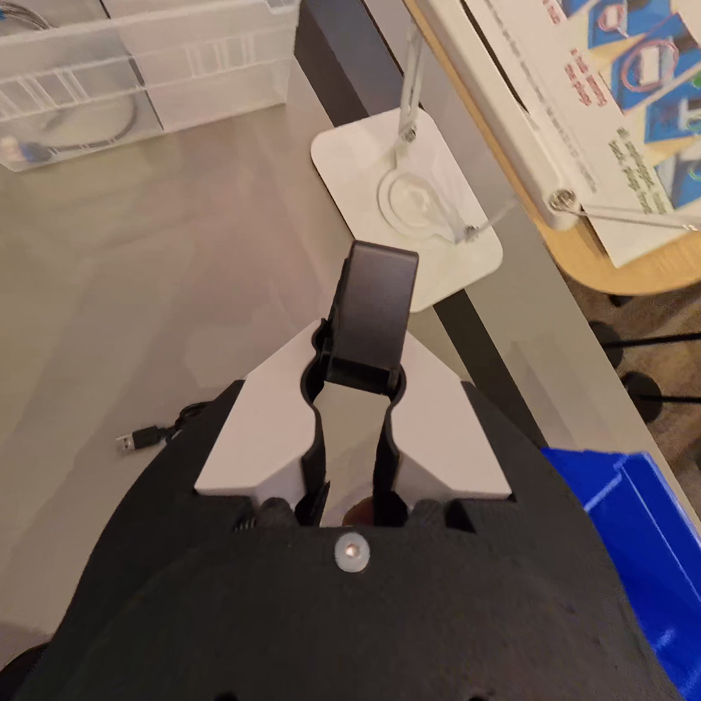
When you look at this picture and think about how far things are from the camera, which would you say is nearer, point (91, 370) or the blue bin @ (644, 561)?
Going with point (91, 370).

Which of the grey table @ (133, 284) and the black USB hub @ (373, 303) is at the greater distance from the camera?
The grey table is farther.

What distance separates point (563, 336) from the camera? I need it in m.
I'd say 0.370 m.

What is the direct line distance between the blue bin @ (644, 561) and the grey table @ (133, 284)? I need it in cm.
My estimate is 57.4 cm.

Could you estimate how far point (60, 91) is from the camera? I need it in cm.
Close to 22.0 cm.

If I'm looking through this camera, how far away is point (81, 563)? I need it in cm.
Roughly 23.9 cm from the viewpoint.

